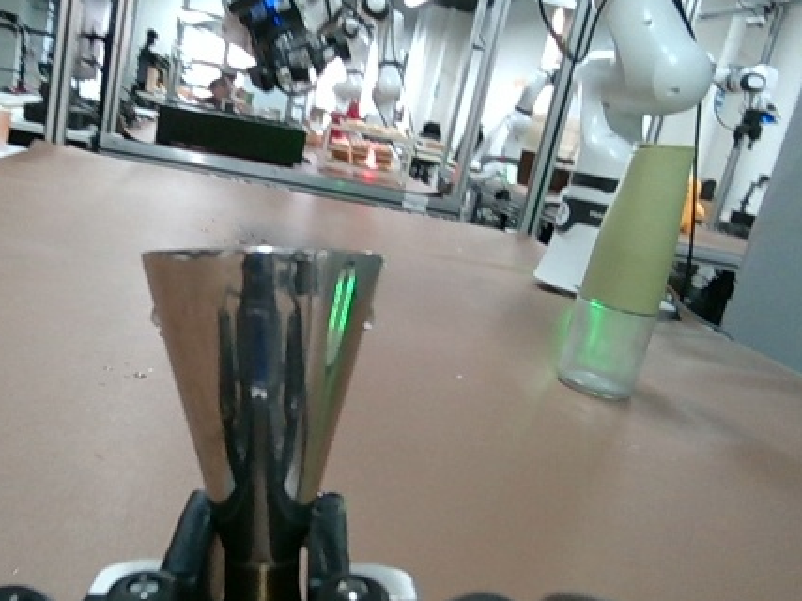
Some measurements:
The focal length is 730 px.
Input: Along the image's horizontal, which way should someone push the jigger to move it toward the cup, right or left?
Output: Right
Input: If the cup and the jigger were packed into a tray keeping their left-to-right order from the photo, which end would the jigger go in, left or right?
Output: Left
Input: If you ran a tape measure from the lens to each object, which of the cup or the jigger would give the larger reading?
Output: The cup
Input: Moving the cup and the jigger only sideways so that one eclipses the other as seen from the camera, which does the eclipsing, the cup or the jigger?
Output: The jigger
